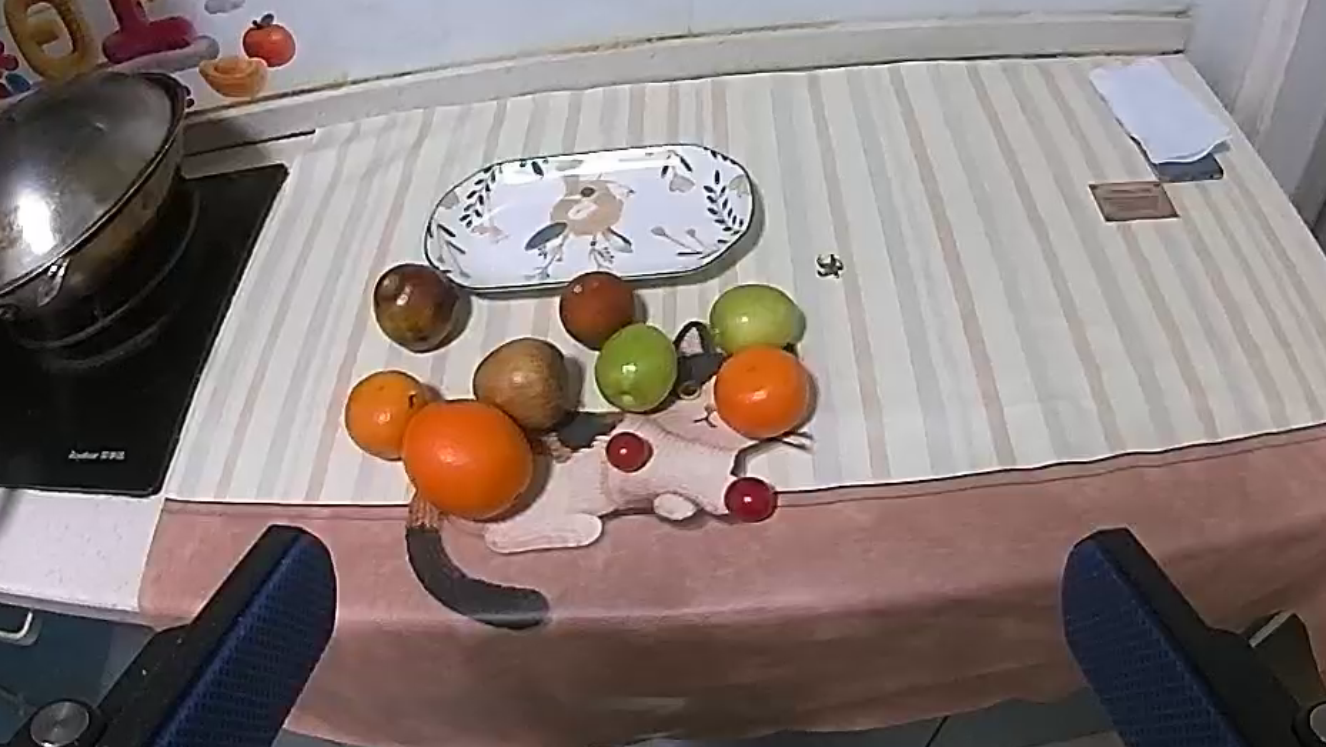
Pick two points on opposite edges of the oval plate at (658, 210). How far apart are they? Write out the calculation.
Physical size ≈ 28.5 cm
Opposite edges: (426, 234), (754, 203)
Size in pixels = √((754 − 426)² + (234 − 203)²) = 329 px
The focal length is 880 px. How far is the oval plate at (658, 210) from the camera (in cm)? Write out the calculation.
Distance = focal length × physical size ÷ size in pixels = 880 × 28.5 ÷ 329 = 76.2 cm
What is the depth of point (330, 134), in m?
0.906
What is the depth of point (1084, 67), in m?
0.856
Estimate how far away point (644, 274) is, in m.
0.697
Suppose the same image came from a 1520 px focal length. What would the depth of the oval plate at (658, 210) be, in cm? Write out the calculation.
Distance = focal length × physical size ÷ size in pixels = 1520 × 28.5 ÷ 329 = 131.7 cm
